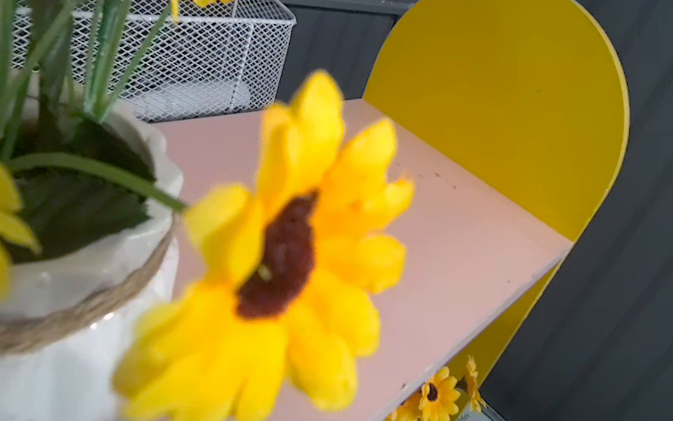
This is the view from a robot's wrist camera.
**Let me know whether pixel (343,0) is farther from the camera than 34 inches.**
Nope

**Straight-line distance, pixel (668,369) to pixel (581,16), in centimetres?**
54.2 centimetres

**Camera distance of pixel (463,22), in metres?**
0.376 metres

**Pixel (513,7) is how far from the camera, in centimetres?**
35.2 centimetres

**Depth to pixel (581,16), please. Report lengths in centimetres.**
32.7 centimetres

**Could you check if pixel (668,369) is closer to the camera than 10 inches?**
Nope

